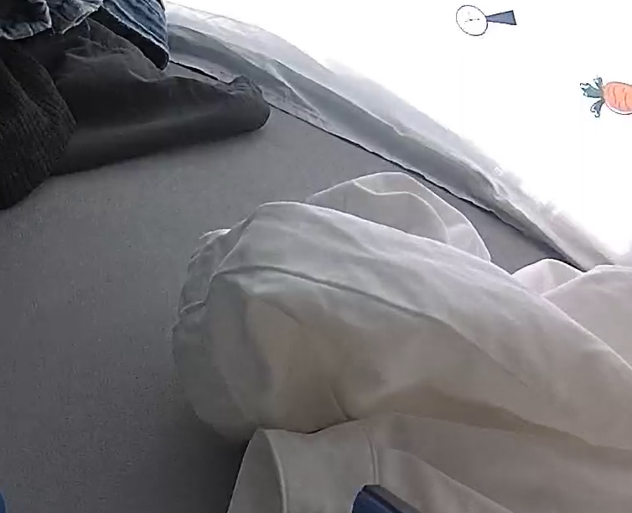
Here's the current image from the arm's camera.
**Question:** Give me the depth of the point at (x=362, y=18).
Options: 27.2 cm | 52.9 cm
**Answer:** 52.9 cm

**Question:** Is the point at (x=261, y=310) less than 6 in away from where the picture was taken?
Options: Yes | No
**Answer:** No

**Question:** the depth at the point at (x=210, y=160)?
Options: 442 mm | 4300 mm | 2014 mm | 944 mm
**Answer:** 442 mm

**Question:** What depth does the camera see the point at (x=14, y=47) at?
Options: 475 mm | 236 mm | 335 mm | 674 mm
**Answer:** 335 mm

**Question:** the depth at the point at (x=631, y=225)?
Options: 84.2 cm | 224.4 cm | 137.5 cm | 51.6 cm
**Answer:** 51.6 cm

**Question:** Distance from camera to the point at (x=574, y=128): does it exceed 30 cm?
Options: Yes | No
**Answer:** Yes

